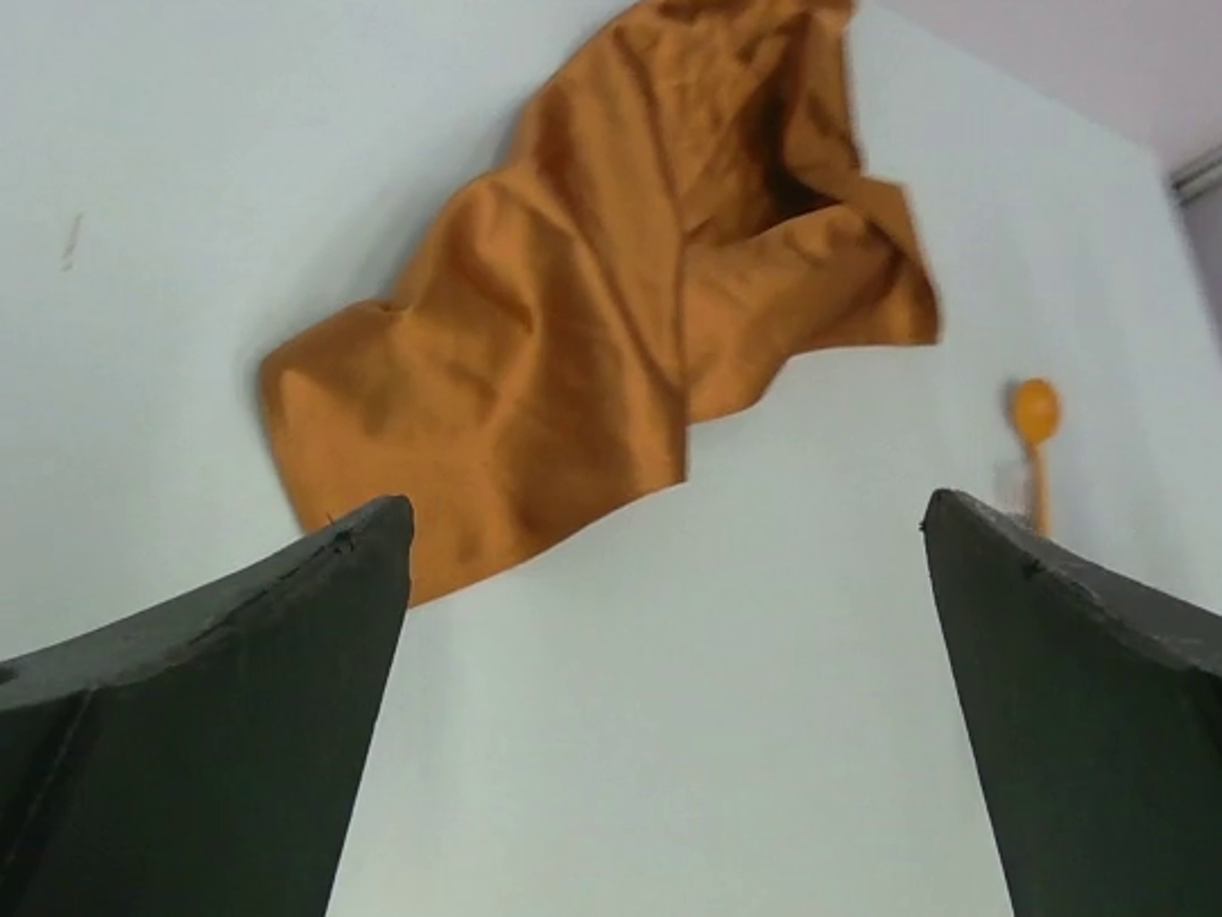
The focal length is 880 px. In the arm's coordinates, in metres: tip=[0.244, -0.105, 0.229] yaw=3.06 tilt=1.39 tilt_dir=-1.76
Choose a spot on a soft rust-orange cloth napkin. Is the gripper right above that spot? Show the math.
Soft rust-orange cloth napkin: pixel (682, 229)
Spot straight below the gripper: (353, 690)
Gap right in the picture ≈ 0.118 m
Gap up in the picture ≈ 0.228 m
Picture right, in the arm's axes = (cos(yaw), sin(yaw)) = (cos(3.06), sin(3.06)) = (-0.997, 0.082)
Picture up, in the arm's axes = (-sin(yaw), cos(yaw)) = (-0.082, -0.997)
Move = gap right × picture right + gap up × picture up = 0.118 × (-0.997, 0.082) + 0.228 × (-0.082, -0.997) = (-0.136, -0.218) m
New position = tip + move = (0.244, -0.105) + (-0.136, -0.218) = (0.108, -0.323) m
Length of the move = √((-0.136)² + (-0.218)²) = 0.257 m
Lined up (within 0.02 m)? 0.257 ≥ 0.02, so no
